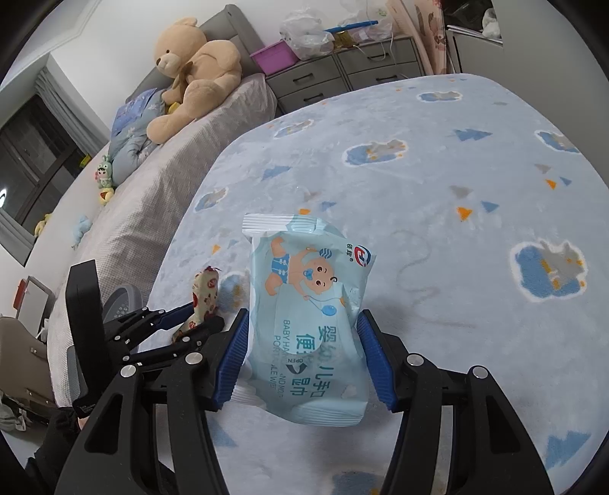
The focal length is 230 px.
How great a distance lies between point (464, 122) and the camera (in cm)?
23.2

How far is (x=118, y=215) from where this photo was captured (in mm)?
551

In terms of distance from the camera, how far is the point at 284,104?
127.3cm

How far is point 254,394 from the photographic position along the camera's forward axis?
3.70 inches

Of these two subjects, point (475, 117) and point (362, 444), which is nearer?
point (362, 444)

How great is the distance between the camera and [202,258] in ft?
1.00

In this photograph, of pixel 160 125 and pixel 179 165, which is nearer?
pixel 179 165

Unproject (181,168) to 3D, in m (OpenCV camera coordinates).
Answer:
(-0.416, -0.292, 0.674)

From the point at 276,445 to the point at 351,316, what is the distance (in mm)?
126

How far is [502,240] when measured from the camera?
142mm

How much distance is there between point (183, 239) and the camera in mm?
364

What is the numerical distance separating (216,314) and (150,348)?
5.45 inches

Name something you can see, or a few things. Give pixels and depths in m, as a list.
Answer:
- snack wrapper (203, 297): 0.208 m
- light-blue baby wipes pack (308, 316): 0.101 m

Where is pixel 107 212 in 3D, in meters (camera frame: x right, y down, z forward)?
(-0.986, -0.212, 0.840)

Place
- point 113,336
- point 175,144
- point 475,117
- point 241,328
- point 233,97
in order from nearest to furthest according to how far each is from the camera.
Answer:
point 241,328 → point 113,336 → point 475,117 → point 175,144 → point 233,97

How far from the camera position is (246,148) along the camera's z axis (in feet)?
1.54

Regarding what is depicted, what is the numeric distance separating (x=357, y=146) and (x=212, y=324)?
28.4 centimetres

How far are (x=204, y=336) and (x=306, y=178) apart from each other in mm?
227
